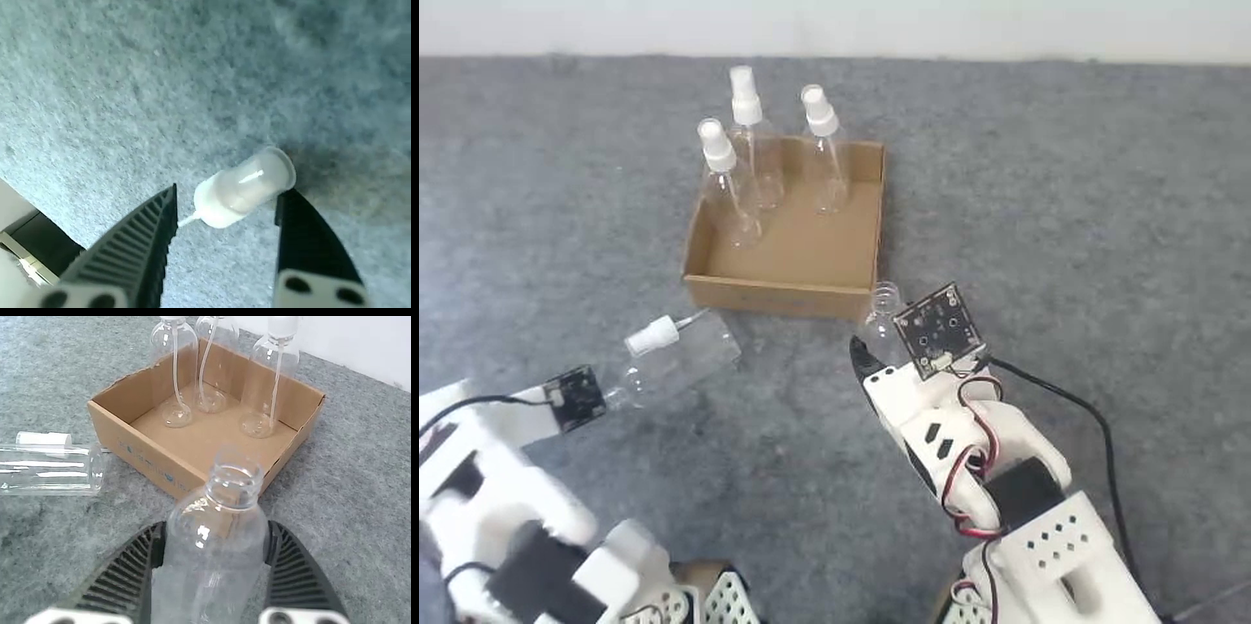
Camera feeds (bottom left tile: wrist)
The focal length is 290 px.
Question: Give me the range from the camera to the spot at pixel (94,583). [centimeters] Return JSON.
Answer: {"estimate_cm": 8.9}

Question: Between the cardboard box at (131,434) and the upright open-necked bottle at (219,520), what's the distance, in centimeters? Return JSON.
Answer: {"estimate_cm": 13.1}

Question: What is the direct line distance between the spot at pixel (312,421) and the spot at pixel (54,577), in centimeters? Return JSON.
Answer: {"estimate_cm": 25.5}

